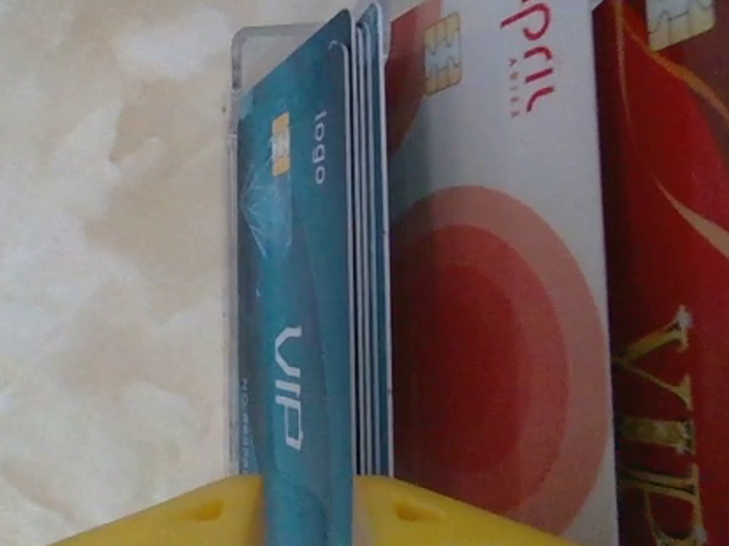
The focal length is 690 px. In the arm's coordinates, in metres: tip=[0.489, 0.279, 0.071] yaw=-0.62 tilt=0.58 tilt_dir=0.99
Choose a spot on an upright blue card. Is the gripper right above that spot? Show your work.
Upright blue card: pixel (303, 348)
Going straight down, the gripper lands at: (312, 489)
Offset right in the image ≈ -0.002 m
Offset up in the image ≈ 0.021 m
Image right, in the arm's axes = (cos(yaw), sin(yaw)) = (cos(-0.62), sin(-0.62)) = (0.814, -0.581)
Image up, in the arm's axes = (-sin(yaw), cos(yaw)) = (0.581, 0.814)
Move = offset right × image right + offset up × image up = -0.002 × (0.814, -0.581) + 0.021 × (0.581, 0.814) = (0.011, 0.018) m
Target = tip + move = (0.489, 0.279) + (0.011, 0.018) = (0.500, 0.297) m
Distance to move = √(0.011² + 0.018²) = 0.021 m
Lined up (within 0.02 m)? 0.021 ≥ 0.02, so no
